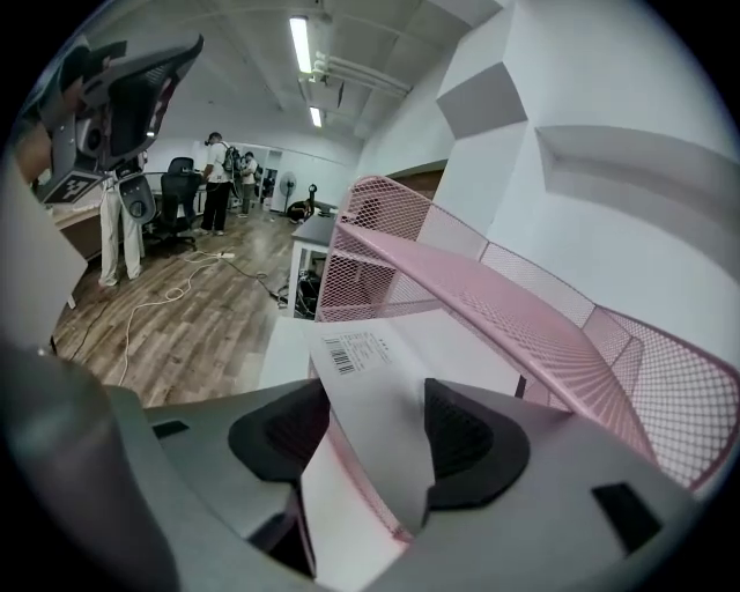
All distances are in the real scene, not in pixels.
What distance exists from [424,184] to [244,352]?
184.5cm

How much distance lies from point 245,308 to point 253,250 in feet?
4.76

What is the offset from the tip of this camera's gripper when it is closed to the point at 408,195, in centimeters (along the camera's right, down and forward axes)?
(4.2, -14.6, 4.4)

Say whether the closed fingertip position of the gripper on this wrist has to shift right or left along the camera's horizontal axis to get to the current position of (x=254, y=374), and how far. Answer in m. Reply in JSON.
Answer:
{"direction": "left", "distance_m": 0.722}

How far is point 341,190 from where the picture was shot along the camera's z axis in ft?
16.03

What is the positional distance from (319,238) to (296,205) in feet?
14.18

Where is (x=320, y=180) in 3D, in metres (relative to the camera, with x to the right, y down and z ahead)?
(-1.528, -3.438, 4.635)

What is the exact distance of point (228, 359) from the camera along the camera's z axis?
36.22 inches

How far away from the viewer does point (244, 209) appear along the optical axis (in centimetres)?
351.1

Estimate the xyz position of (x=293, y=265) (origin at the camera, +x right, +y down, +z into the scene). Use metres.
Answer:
(-0.504, -0.188, 1.062)

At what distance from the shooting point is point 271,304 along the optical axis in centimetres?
151.5

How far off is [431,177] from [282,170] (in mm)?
5171

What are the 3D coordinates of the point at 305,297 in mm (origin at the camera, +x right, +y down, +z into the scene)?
(-648, 31, 1665)

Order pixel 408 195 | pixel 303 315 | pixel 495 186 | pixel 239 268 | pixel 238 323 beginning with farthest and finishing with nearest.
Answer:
pixel 239 268 > pixel 303 315 > pixel 238 323 > pixel 495 186 > pixel 408 195

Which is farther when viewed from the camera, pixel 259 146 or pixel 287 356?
pixel 259 146

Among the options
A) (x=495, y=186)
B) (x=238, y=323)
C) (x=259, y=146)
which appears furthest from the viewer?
(x=259, y=146)

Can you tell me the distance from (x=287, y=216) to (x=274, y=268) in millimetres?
3523

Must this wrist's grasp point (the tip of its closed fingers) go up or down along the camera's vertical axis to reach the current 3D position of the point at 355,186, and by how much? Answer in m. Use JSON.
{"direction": "up", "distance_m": 0.135}

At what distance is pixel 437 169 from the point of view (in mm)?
985

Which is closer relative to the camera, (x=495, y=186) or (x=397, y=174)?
(x=495, y=186)

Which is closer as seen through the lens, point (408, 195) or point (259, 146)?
point (408, 195)

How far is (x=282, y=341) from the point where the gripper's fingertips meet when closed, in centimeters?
26.6

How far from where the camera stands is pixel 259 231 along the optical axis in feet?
10.20

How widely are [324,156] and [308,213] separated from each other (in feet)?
8.11

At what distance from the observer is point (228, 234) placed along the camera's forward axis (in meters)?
2.55

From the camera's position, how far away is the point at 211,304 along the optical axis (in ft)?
3.99

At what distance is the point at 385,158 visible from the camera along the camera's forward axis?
192.6 cm
